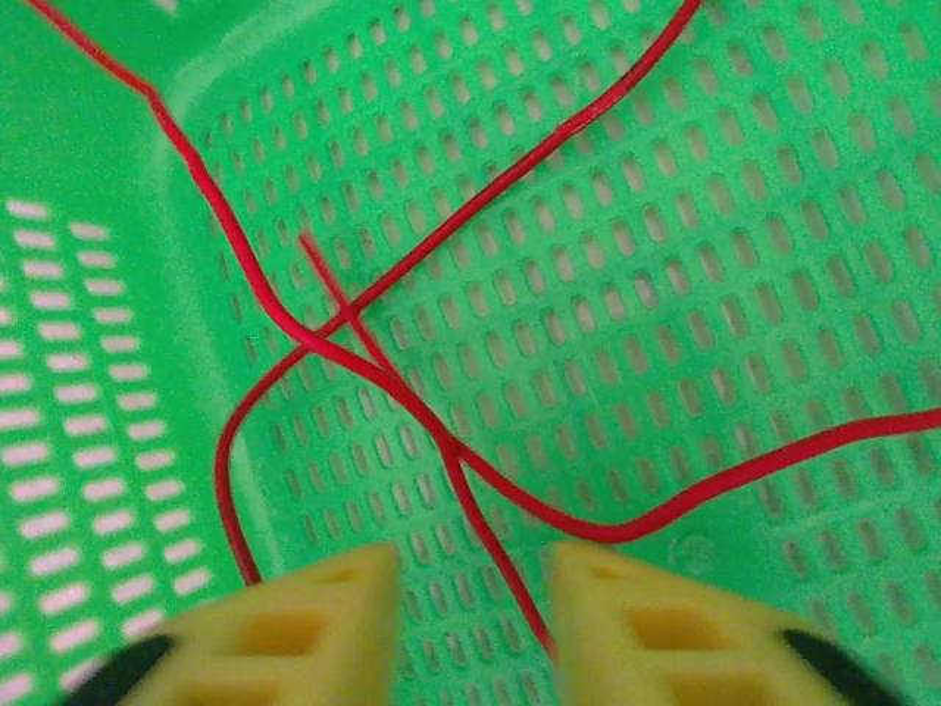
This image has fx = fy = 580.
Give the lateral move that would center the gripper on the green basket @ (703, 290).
Right by 1.8 in.

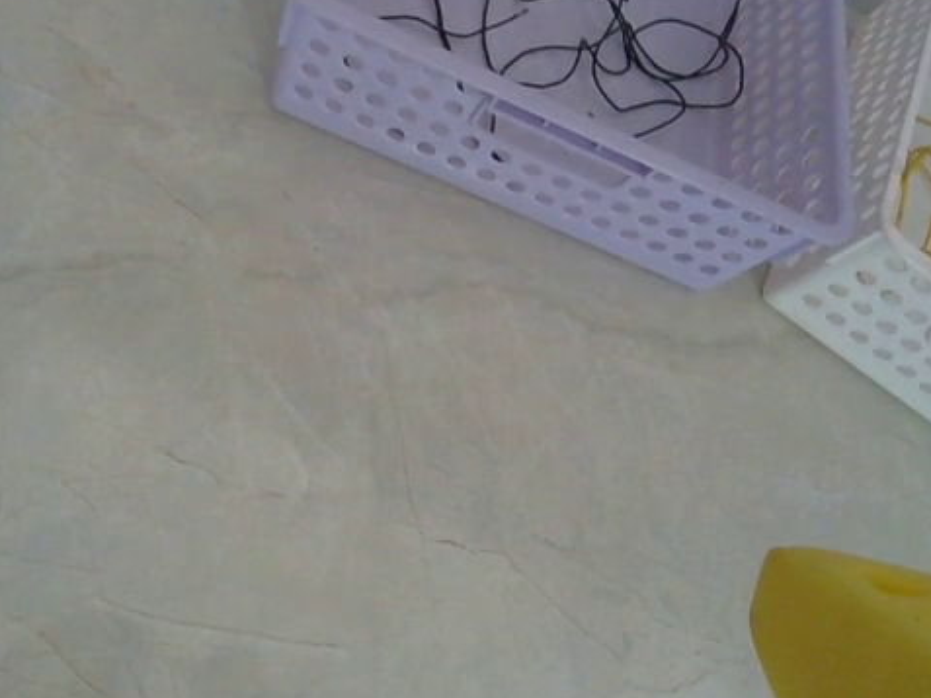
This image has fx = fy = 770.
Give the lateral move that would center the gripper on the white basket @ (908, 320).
Right by 9.9 in.

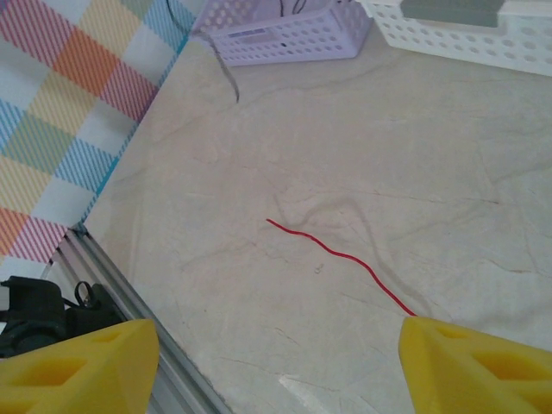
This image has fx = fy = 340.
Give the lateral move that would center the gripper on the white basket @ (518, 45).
Right by 7.3 in.

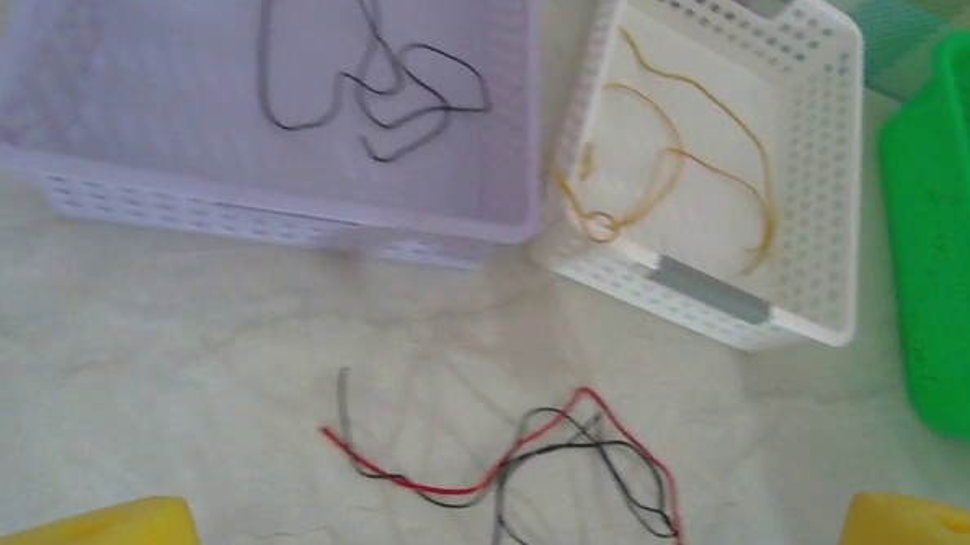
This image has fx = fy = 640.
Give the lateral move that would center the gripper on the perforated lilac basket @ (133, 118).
Left by 8.6 in.

